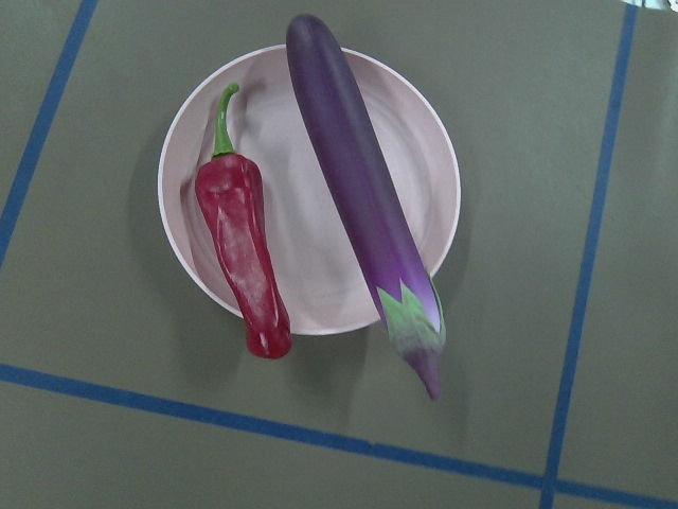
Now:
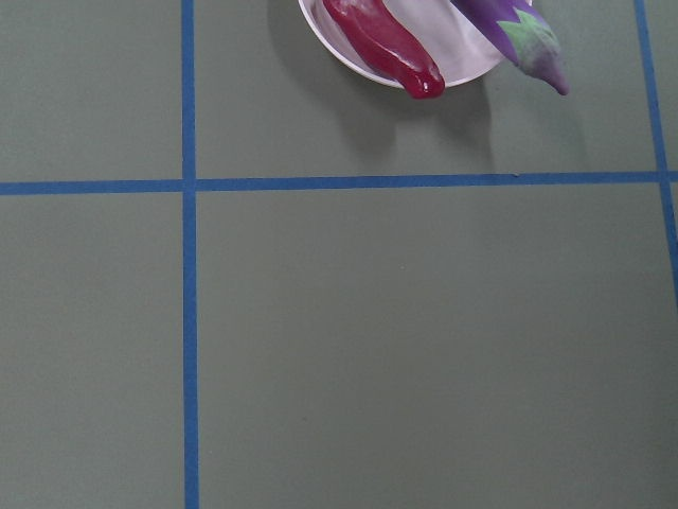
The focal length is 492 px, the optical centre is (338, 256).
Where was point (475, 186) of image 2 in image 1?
[316, 447]
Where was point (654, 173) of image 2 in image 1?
[538, 478]
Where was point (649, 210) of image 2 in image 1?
out of view
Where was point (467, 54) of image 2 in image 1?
[356, 287]
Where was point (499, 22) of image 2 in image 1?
[379, 290]
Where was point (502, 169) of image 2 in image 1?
[356, 433]
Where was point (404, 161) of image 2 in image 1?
[239, 396]
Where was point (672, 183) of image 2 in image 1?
[557, 495]
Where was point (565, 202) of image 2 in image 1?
[419, 491]
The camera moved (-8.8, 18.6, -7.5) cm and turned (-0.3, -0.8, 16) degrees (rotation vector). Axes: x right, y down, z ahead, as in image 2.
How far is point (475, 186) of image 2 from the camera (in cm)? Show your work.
Match in image 1: (316, 447)
Lens distortion: small
Without the rotation = (316, 447) rotated by (0.3, 0.8, -16) degrees = (376, 442)
Disparity in y = 442 - 186 = 256 px
Pixels from centre = 442 - 256 = 186 px
Depth = (focal length * move down - pixels from centre * move ahead) / disparity = (492 * 18.6 - 186 * (-7.5)) / 256 = (9151.2 - (-1395)) / 256 = 10546.2 / 256 = 41.2 cm
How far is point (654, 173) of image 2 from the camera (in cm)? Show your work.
Match in image 1: (538, 478)
Lens distortion: small
Without the rotation = (538, 478) rotated by (0.3, 0.8, -16) degrees = (599, 411)
Disparity in y = 411 - 173 = 238 px
Pixels from centre = 411 - 256 = 155 px
Depth = (focal length * move down - pixels from centre * move ahead) / disparity = (492 * 18.6 - 155 * (-7.5)) / 238 = (9151.2 - (-1162.5)) / 238 = 10313.7 / 238 = 43.3 cm
